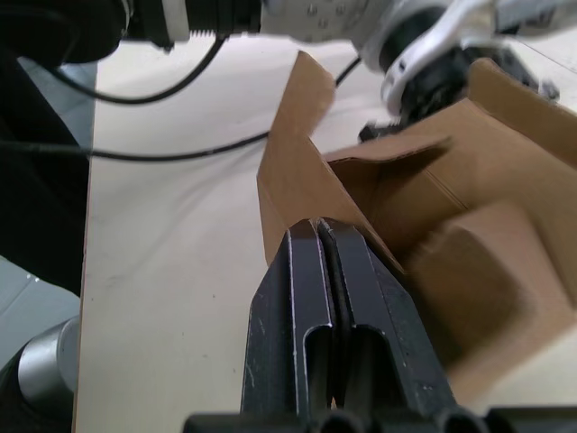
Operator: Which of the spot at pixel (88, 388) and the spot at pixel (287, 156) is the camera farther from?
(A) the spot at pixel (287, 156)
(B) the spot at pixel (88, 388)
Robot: (B)
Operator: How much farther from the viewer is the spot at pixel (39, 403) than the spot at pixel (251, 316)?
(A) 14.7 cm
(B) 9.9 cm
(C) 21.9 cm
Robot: (C)
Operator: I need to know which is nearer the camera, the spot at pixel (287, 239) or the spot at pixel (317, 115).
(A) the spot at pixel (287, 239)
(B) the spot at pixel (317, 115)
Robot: (A)
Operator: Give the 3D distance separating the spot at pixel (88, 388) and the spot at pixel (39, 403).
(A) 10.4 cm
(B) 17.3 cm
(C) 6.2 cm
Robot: (B)
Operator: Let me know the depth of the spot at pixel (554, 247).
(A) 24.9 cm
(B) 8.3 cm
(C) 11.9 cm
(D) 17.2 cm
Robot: (B)
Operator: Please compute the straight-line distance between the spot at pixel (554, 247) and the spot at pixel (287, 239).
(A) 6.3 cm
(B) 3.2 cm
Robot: (A)
